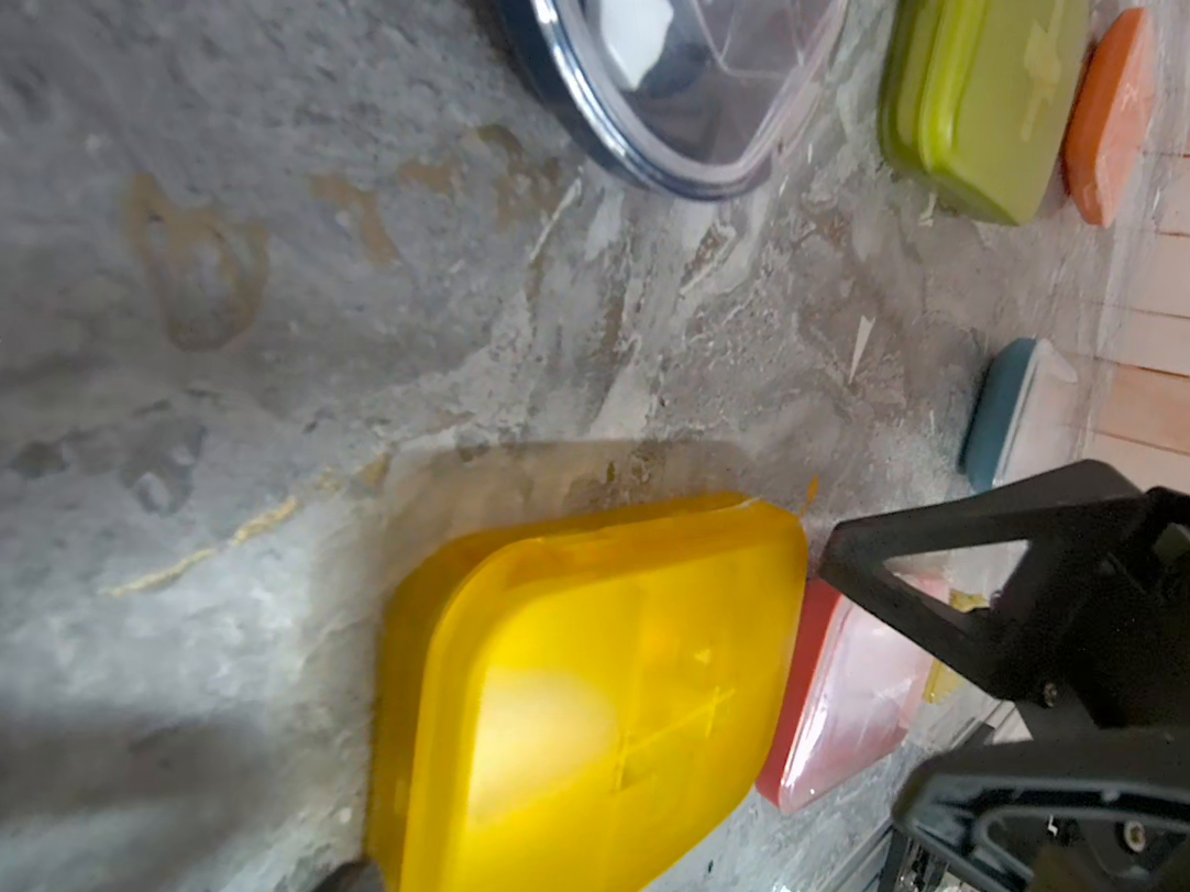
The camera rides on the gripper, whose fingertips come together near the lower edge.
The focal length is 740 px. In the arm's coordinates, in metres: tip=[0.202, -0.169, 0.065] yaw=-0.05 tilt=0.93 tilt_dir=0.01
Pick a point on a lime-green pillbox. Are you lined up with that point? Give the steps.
Lime-green pillbox: pixel (980, 30)
Spot straight below the gripper: (536, 766)
Offset right in the image ≈ 0.142 m
Offset up in the image ≈ 0.100 m
Image right, in the arm's axes = (cos(yaw), sin(yaw)) = (cos(-0.05), sin(-0.05)) = (0.999, -0.050)
Image up, in the arm's axes = (-sin(yaw), cos(yaw)) = (0.050, 0.999)
Move = offset right × image right + offset up × image up = 0.142 × (0.999, -0.050) + 0.100 × (0.050, 0.999) = (0.147, 0.093) m
New position = tip + move = (0.202, -0.169) + (0.147, 0.093) = (0.349, -0.076) m
Distance to move = √(0.147² + 0.093²) = 0.174 m
Lined up (within 0.02 m)? 0.174 ≥ 0.02, so no
